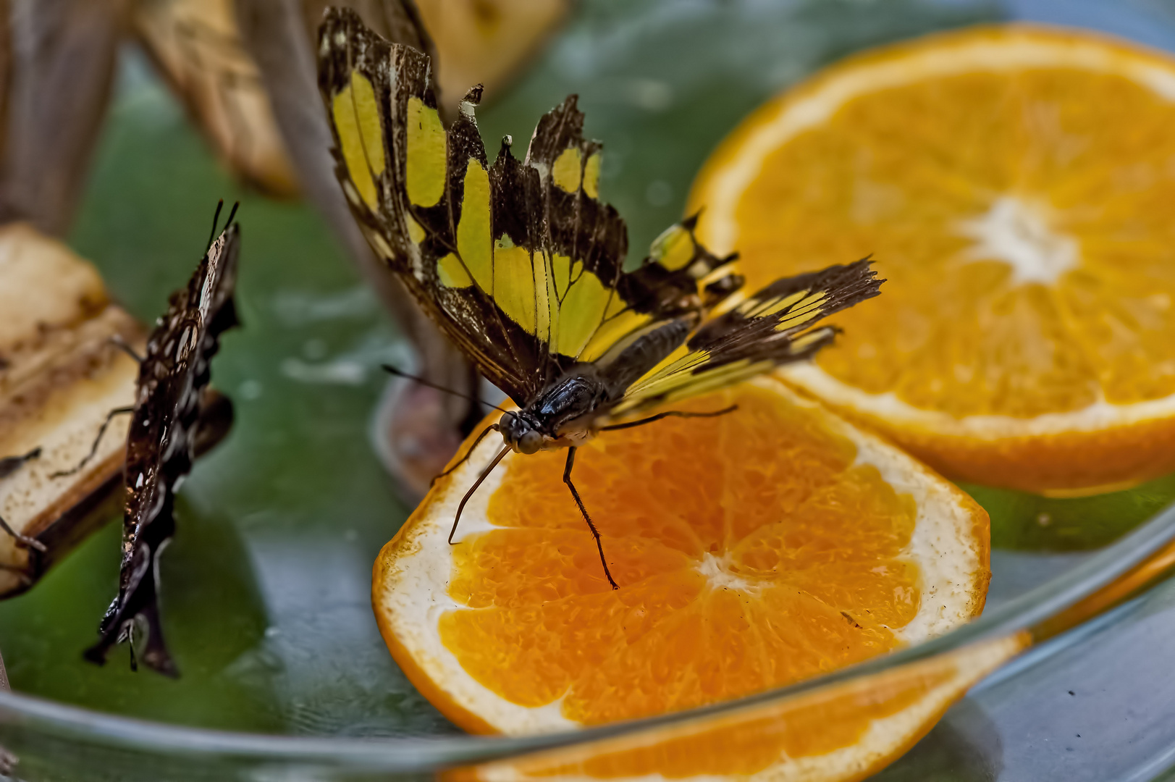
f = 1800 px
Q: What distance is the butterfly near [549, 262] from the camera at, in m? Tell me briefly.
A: Maybe 0.225m.
